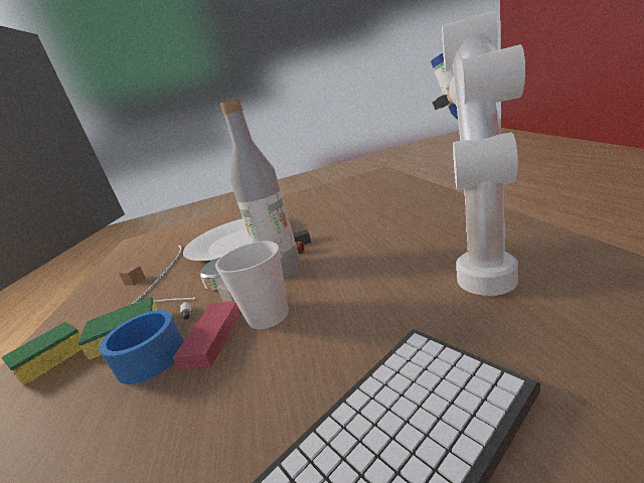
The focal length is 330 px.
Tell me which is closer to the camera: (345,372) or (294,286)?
(345,372)

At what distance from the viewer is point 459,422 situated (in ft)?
0.877

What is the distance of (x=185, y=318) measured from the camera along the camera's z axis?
1.740 ft

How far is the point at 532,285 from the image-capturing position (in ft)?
1.397

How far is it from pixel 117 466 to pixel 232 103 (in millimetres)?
464

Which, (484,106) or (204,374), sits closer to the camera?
(484,106)

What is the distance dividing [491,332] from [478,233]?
0.384 feet

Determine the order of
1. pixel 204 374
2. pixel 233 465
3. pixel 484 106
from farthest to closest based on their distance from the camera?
pixel 204 374 → pixel 484 106 → pixel 233 465

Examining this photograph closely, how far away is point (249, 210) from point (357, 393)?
0.337 metres

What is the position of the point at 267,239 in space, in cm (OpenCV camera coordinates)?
(-9.2, -0.3, 56.0)

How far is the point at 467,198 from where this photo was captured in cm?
40.3

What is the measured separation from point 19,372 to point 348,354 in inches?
18.29

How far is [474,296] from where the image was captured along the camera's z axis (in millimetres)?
432

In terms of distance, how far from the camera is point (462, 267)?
437 millimetres

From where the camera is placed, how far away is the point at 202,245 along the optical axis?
32.69 inches

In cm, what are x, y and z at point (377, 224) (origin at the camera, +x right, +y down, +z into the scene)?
(12.2, -3.6, 72.2)

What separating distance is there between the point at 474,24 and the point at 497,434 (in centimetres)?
44.5

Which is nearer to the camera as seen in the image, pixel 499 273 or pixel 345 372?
pixel 345 372

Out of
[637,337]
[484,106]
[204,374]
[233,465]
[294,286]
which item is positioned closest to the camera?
[233,465]

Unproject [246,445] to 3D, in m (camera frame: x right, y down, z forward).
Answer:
(-0.071, 0.190, 0.310)

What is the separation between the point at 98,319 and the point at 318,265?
0.371m

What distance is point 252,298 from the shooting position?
44.0cm

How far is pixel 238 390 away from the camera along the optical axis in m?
0.374
